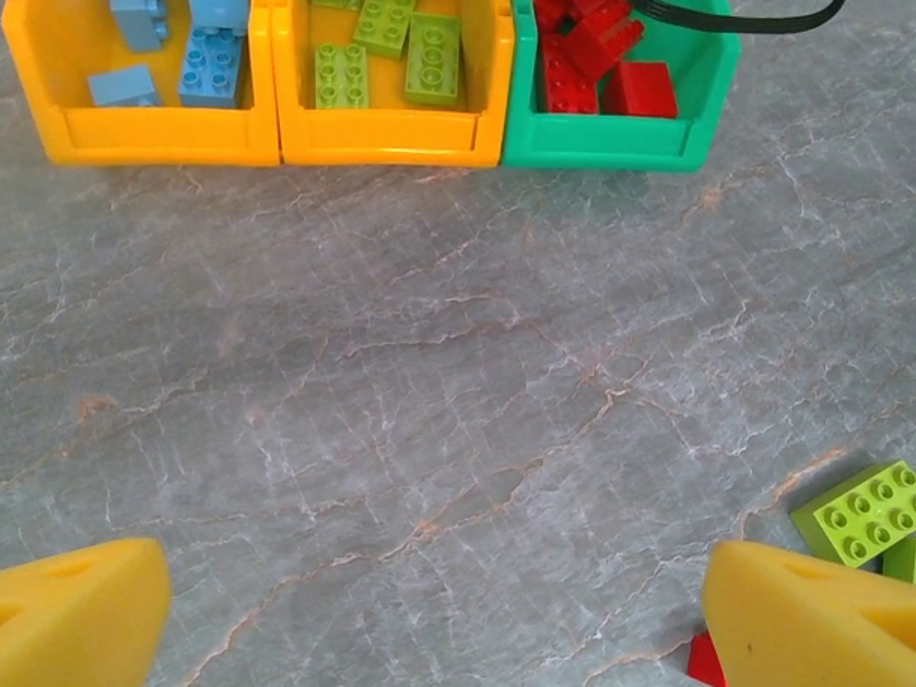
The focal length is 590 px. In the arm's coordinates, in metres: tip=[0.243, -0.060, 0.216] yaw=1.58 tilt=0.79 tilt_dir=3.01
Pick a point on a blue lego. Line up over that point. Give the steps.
Blue lego: pixel (212, 80)
Spot straight below the gripper: (383, 556)
Gap right in the image: about -0.102 m
Gap up in the image: about 0.257 m
Image right, in the arm's axes = (cos(yaw), sin(yaw)) = (cos(1.58), sin(1.58)) = (-0.009, 1.000)
Image up, in the arm's axes = (-sin(yaw), cos(yaw)) = (-1.000, -0.009)
Move = gap right * image right + gap up * image up = -0.102 * (-0.009, 1.000) + 0.257 * (-1.000, -0.009) = (-0.256, -0.104) m
Goal = tip + move = (0.243, -0.060) + (-0.256, -0.104) = (-0.013, -0.164) m
Length of the move = sqrt((-0.256)^2 + (-0.104)^2) = 0.276 m
Lined up to begin with (within 0.02 m)? 0.276 >= 0.02, so no
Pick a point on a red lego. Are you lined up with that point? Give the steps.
Red lego: pixel (570, 92)
Spot straight below the gripper: (383, 556)
Gap right in the image: about 0.109 m
Gap up in the image: about 0.266 m
Image right, in the arm's axes = (cos(yaw), sin(yaw)) = (cos(1.58), sin(1.58)) = (-0.009, 1.000)
Image up, in the arm's axes = (-sin(yaw), cos(yaw)) = (-1.000, -0.009)
Move = gap right * image right + gap up * image up = 0.109 * (-0.009, 1.000) + 0.266 * (-1.000, -0.009) = (-0.267, 0.107) m
Goal = tip + move = (0.243, -0.060) + (-0.267, 0.107) = (-0.024, 0.047) m
Length of the move = sqrt((-0.267)^2 + 0.107^2) = 0.288 m
Lined up (within 0.02 m)? 0.288 >= 0.02, so no
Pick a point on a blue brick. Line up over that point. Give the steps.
Blue brick: pixel (139, 9)
Spot straight below the gripper: (383, 556)
Gap right in the image: about -0.146 m
Gap up in the image: about 0.296 m
Image right, in the arm's axes = (cos(yaw), sin(yaw)) = (cos(1.58), sin(1.58)) = (-0.009, 1.000)
Image up, in the arm's axes = (-sin(yaw), cos(yaw)) = (-1.000, -0.009)
Move = gap right * image right + gap up * image up = -0.146 * (-0.009, 1.000) + 0.296 * (-1.000, -0.009) = (-0.295, -0.149) m
Goal = tip + move = (0.243, -0.060) + (-0.295, -0.149) = (-0.052, -0.209) m
Length of the move = sqrt((-0.295)^2 + (-0.149)^2) = 0.330 m
Lined up to begin with (within 0.02 m)? 0.330 >= 0.02, so no
